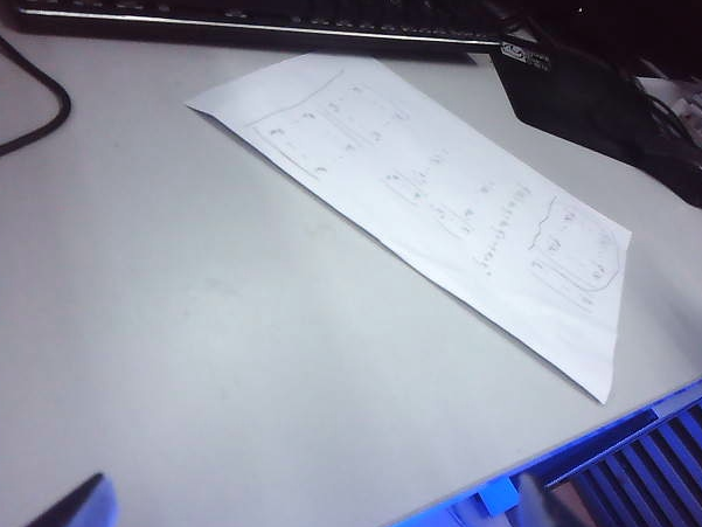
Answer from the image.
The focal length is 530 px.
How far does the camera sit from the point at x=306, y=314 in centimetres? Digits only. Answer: 25.0
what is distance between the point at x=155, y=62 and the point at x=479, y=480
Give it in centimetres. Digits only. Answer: 29.9
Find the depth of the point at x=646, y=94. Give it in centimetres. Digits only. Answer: 67.7
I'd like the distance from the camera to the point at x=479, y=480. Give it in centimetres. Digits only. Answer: 22.8
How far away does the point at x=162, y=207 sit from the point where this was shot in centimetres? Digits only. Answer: 25.9
